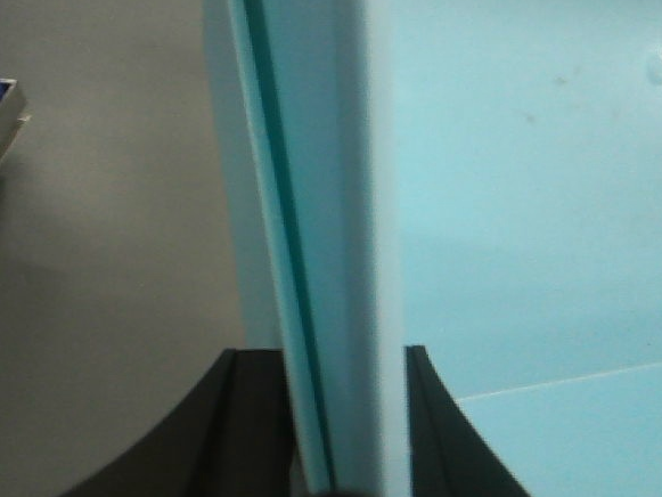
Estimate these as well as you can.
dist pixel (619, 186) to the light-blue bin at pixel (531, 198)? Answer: 3.5 centimeters.
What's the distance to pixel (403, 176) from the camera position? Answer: 20.1 centimeters.
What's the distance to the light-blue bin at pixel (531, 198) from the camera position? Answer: 20.8 centimeters.
